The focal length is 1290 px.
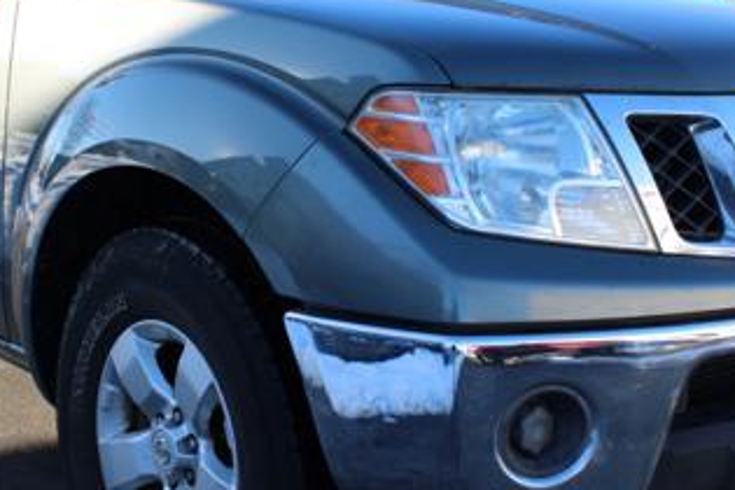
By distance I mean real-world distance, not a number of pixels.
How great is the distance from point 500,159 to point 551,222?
5.1 inches

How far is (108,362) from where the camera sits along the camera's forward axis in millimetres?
2598

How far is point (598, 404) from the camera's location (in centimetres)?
201

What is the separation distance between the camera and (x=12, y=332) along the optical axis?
298 centimetres

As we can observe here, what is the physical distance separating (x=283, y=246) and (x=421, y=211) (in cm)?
25

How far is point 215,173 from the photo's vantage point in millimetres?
2257

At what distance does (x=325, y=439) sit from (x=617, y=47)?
84cm

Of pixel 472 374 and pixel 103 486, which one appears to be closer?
pixel 472 374

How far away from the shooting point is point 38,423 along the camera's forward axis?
4057 millimetres

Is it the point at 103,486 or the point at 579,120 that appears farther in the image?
the point at 103,486

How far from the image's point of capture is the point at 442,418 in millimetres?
1977

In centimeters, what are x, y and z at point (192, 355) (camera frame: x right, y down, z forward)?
(-32, 20, 237)

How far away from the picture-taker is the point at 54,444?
386 cm

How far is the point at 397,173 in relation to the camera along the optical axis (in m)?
2.06

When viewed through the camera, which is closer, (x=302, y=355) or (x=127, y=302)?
(x=302, y=355)

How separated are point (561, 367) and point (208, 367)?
0.67 m

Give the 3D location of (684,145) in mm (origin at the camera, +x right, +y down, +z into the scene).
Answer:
(526, -166, 2185)

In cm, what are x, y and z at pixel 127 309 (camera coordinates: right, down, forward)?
(-47, 13, 251)

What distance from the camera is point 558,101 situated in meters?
2.13

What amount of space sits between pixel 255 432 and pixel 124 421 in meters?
0.53

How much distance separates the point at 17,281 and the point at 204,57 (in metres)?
0.80
